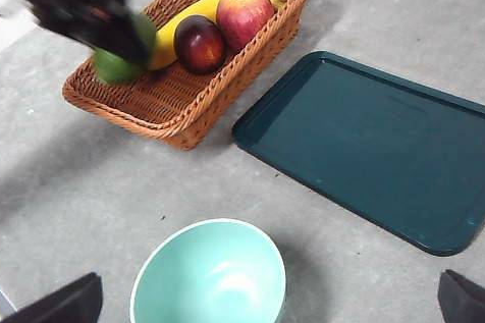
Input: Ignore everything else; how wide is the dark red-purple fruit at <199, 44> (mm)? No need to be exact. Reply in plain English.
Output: Something like 56 mm.
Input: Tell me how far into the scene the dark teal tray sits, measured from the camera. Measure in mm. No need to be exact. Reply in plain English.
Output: It's roughly 447 mm from the lens.
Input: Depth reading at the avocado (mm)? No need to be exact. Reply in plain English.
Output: Its depth is about 523 mm.
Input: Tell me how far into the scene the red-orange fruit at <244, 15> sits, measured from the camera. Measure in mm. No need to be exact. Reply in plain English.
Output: Roughly 518 mm.
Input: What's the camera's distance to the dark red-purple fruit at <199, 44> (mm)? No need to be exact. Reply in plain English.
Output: Close to 524 mm.
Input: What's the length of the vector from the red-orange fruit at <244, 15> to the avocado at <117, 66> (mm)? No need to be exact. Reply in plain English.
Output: My estimate is 154 mm.
